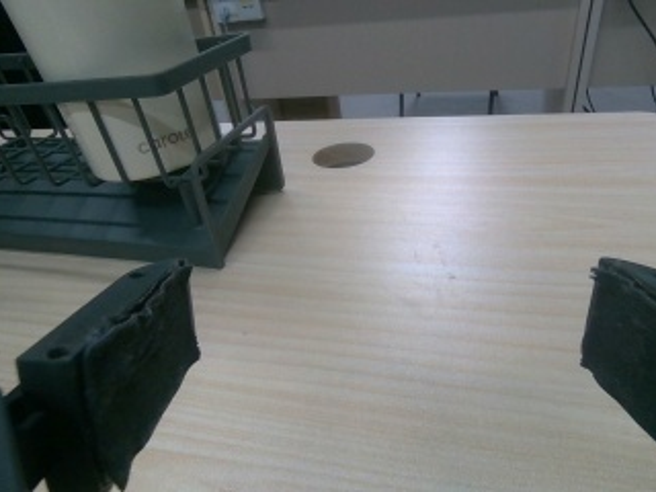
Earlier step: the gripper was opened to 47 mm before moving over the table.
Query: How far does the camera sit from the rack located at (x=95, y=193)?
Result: Approx. 0.295 m
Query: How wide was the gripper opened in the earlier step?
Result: The gripper was opened to 47 mm.
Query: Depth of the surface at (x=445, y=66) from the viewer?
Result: Approx. 1.458 m
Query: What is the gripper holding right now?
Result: Nothing
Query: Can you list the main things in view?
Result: Dark rack, pale container, table, gripper fingers, wall socket
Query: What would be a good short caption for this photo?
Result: Open gripper over a wooden-look table
